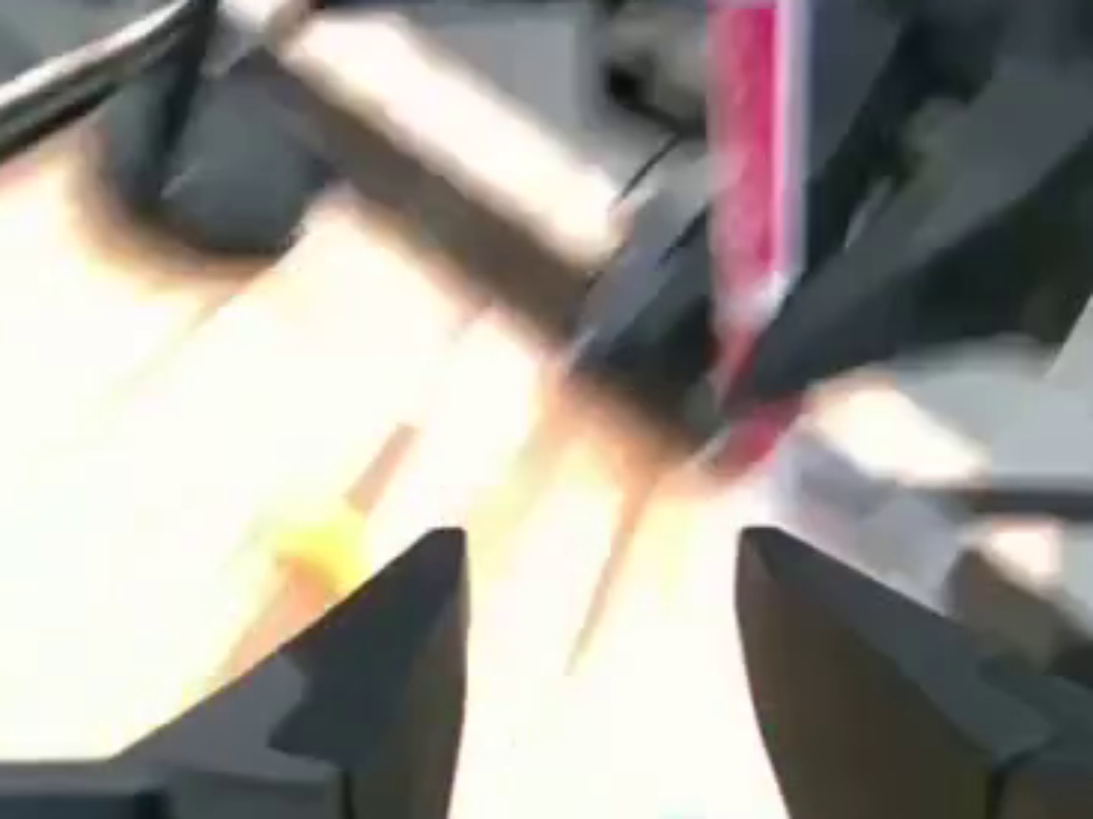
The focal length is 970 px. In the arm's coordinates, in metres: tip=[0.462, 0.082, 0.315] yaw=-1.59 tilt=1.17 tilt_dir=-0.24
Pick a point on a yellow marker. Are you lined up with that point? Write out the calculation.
Yellow marker: pixel (320, 540)
Spot straight below the gripper: below the image
Offset right in the image ≈ 0.033 m
Offset up in the image ≈ 0.207 m
Image right, in the arm's axes = (cos(yaw), sin(yaw)) = (cos(-1.59), sin(-1.59)) = (-0.019, -1.000)
Image up, in the arm's axes = (-sin(yaw), cos(yaw)) = (1.000, -0.019)
Move = offset right * image right + offset up * image up = 0.033 * (-0.019, -1.000) + 0.207 * (1.000, -0.019) = (0.206, -0.037) m
New position = tip + move = (0.462, 0.082) + (0.206, -0.037) = (0.668, 0.045) m
Distance to move = sqrt(0.206^2 + (-0.037)^2) = 0.209 m
Lined up (within 0.02 m)? 0.209 >= 0.02, so no
